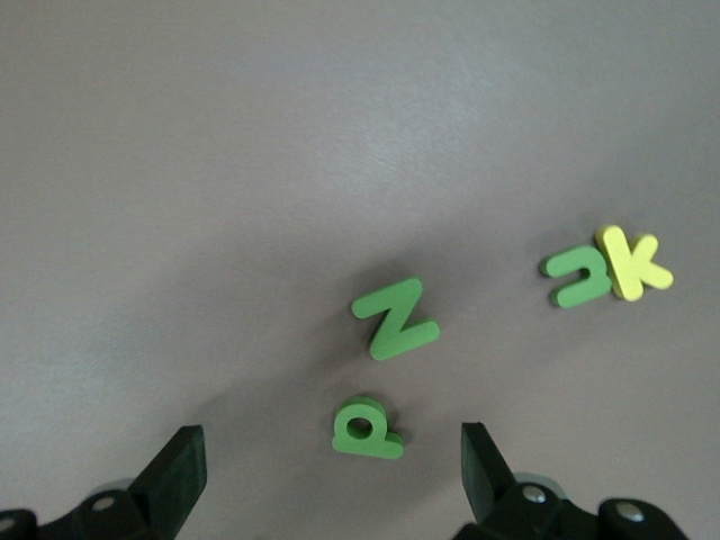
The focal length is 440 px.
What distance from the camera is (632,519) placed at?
9.2cm

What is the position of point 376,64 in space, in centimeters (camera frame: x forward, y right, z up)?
(17.9, 0.6, 8.6)

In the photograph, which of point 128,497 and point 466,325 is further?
point 466,325

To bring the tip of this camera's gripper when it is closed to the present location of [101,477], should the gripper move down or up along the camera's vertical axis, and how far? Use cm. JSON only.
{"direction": "down", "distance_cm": 3.8}

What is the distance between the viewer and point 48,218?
18.8 centimetres

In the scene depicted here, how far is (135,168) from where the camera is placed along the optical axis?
185 mm

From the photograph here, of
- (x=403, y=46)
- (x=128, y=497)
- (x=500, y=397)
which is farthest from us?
(x=500, y=397)

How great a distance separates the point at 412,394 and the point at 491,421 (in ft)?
0.128

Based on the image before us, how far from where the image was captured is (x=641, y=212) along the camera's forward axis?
0.613ft

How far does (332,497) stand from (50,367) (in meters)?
0.144

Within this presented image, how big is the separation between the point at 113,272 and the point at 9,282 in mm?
47

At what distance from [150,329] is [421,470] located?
0.141 metres

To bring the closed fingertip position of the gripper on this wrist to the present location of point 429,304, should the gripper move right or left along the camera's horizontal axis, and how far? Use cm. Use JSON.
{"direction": "right", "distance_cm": 4.0}

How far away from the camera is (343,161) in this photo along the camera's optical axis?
18.5 cm

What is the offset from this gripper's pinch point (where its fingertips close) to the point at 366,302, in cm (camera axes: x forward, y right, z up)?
(2.3, 1.2, 4.7)

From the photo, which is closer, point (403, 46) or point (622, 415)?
point (403, 46)

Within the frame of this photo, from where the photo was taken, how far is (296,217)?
0.188m

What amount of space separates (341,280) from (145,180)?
0.310ft

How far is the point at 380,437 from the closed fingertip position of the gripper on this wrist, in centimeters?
3.9

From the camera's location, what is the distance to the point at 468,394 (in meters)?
0.199

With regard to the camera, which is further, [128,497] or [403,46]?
[403,46]

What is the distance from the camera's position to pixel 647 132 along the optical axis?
182 millimetres

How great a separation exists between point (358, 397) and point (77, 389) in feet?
0.426

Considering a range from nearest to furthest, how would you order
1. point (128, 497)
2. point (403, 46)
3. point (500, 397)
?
point (128, 497) → point (403, 46) → point (500, 397)

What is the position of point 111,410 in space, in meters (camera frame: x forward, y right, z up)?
(0.200, -0.116, -0.064)

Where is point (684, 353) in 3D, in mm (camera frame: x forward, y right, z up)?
(196, 146, -37)

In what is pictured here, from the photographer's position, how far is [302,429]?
20.2cm
